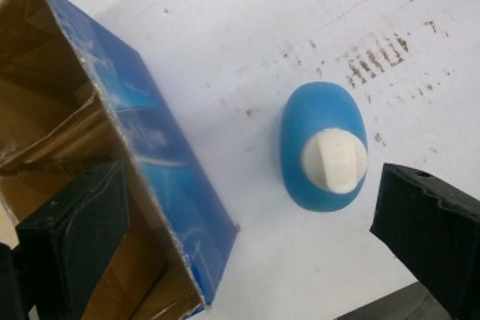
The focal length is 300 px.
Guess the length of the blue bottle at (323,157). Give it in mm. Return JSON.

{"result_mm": 82}

